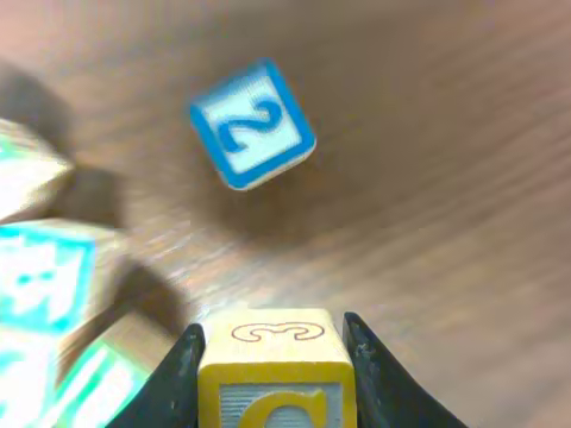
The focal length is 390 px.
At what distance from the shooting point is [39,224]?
125mm

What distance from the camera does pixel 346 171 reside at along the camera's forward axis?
14.8 cm

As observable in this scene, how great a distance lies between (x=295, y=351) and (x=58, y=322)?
0.275 ft

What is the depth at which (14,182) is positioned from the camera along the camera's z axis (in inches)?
4.75

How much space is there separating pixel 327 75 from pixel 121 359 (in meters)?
0.12

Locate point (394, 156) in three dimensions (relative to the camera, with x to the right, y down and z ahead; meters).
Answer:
(0.041, -0.022, 0.149)

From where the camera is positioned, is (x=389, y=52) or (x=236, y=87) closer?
(x=236, y=87)

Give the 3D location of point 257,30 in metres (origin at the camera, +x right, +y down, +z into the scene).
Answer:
(-0.011, -0.069, 0.145)

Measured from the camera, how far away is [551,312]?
0.15m

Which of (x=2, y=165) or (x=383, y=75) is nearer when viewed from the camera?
(x=2, y=165)

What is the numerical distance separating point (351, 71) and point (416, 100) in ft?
0.09

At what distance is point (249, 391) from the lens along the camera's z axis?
0.238 feet

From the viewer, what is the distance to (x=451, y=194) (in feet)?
0.49

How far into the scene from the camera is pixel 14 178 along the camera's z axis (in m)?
0.12

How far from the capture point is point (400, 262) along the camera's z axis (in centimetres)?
15.0

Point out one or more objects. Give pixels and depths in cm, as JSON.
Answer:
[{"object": "blue block", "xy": [251, 124], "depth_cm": 11.5}, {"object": "yellow block", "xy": [273, 383], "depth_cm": 7.3}]

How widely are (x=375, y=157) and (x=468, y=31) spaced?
0.191 feet
